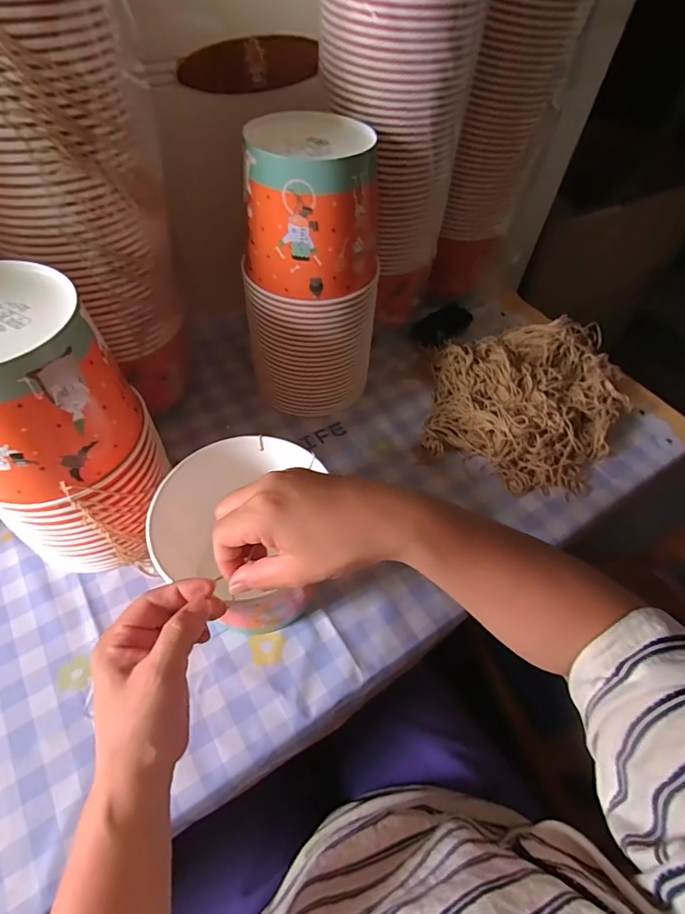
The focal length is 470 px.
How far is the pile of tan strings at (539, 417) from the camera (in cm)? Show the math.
Edge pixels: (432, 405), (630, 405)
True span ≈ 28.1 cm
Span in the image = 630 - 432 = 198 px
Distance = focal length × true span / span in the image = 470 × 28.1 / 198 = 66.7 cm
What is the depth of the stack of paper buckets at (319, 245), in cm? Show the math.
Edge pixels: (309, 111), (309, 417)
True span ≈ 36.8 cm
Span in the image = 417 - 111 = 306 px
Distance = focal length × true span / span in the image = 470 × 36.8 / 306 = 56.5 cm
